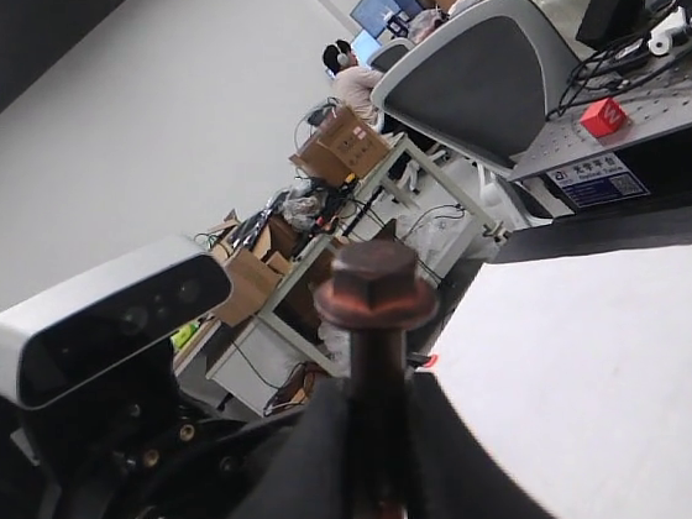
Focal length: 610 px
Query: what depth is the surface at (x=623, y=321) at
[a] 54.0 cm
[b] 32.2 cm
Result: a
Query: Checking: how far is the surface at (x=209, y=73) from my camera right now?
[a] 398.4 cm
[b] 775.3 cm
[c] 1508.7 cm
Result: a
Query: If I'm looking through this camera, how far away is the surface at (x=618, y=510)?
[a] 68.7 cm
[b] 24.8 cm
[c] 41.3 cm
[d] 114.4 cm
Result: c
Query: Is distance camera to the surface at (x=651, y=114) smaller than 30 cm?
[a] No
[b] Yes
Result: a
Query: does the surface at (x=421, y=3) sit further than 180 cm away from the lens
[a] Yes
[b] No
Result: a
